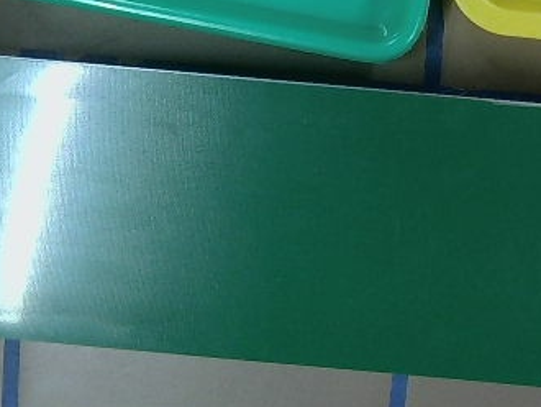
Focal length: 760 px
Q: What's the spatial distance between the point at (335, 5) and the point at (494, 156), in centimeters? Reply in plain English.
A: In the real scene, the point at (335, 5) and the point at (494, 156) are separated by 13.4 centimeters, point to point.
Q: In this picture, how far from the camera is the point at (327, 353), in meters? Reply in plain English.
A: The range from the camera to the point at (327, 353) is 0.409 meters.
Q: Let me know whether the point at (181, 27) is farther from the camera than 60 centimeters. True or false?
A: False.
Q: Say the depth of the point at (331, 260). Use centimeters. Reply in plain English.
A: Relative to the camera, the point at (331, 260) sits at a depth of 40.2 centimeters.
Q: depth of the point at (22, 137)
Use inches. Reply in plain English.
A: From the viewpoint of this photo, the point at (22, 137) is 16.3 inches away.
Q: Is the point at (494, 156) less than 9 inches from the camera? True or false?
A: False.
